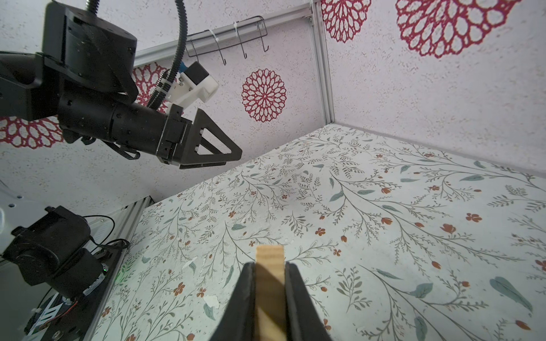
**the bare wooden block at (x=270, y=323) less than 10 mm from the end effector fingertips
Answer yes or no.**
No

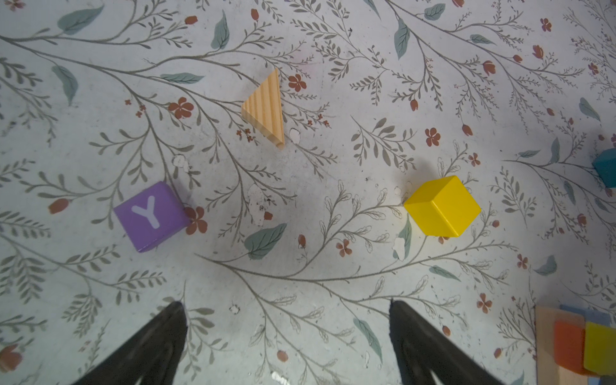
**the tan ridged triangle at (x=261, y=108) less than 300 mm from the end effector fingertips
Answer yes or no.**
Yes

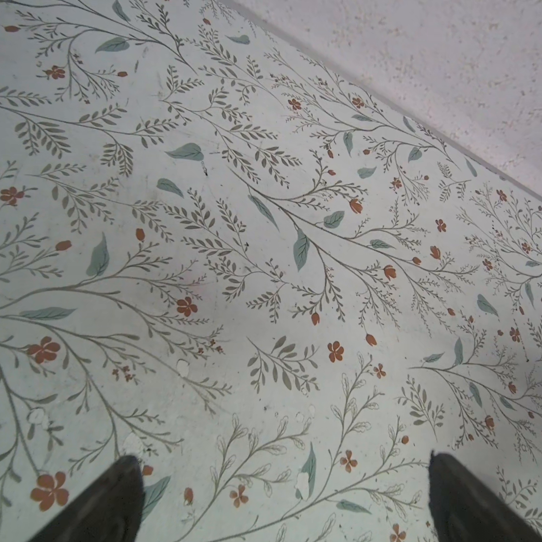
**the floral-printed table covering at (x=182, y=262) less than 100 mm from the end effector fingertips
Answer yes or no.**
No

